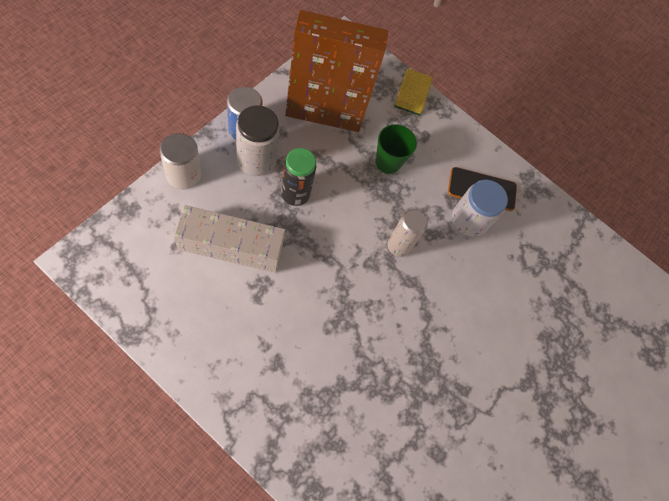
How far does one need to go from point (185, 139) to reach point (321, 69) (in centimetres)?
30.8

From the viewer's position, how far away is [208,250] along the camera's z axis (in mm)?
1176

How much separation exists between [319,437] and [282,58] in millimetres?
1675

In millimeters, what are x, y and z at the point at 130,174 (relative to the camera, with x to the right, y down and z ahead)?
(-717, -265, 2066)

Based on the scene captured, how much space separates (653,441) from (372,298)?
2.095ft

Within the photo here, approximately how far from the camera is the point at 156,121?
2.160 metres

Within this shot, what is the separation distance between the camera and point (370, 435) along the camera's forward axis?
3.685 ft

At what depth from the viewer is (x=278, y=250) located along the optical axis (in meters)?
1.160

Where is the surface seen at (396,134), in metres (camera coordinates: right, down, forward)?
(0.139, -0.258, 1.312)

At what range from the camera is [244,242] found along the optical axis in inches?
45.50

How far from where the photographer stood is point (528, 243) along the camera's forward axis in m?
1.328

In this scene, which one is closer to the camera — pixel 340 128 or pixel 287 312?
pixel 287 312

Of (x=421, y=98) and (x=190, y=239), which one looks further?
(x=421, y=98)

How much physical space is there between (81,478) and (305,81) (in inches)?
50.97

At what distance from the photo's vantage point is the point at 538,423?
46.36 inches

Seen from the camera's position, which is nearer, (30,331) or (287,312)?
(287,312)

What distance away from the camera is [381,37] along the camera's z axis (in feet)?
3.708
